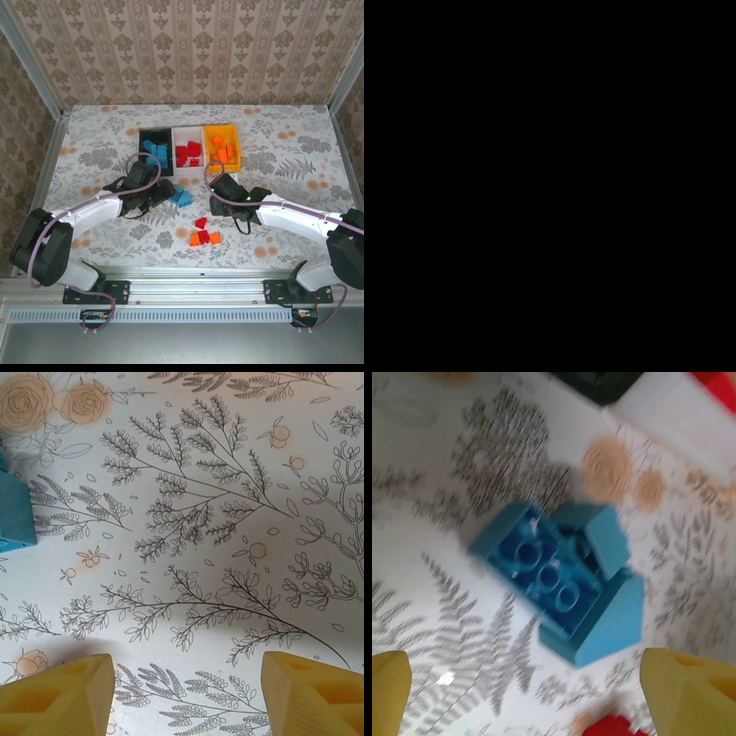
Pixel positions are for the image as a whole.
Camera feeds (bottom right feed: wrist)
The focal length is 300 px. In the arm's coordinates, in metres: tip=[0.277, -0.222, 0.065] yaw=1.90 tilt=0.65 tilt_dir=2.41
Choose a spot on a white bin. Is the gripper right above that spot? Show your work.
White bin: pixel (685, 425)
Spot straight below the gripper: (462, 614)
Gap right in the image ≈ 0.103 m
Gap up in the image ≈ 0.088 m
Image right, in the arm's axes = (cos(yaw), sin(yaw)) = (cos(1.90), sin(1.90)) = (-0.323, 0.946)
Image up, in the arm's axes = (-sin(yaw), cos(yaw)) = (-0.946, -0.323)
Move = gap right × image right + gap up × image up = 0.103 × (-0.323, 0.946) + 0.088 × (-0.946, -0.323) = (-0.117, 0.069) m
Target = tip + move = (0.277, -0.222) + (-0.117, 0.069) = (0.160, -0.153) m
Distance to move = √((-0.117)² + 0.069²) = 0.136 m
Lined up (within 0.02 m)? 0.136 ≥ 0.02, so no
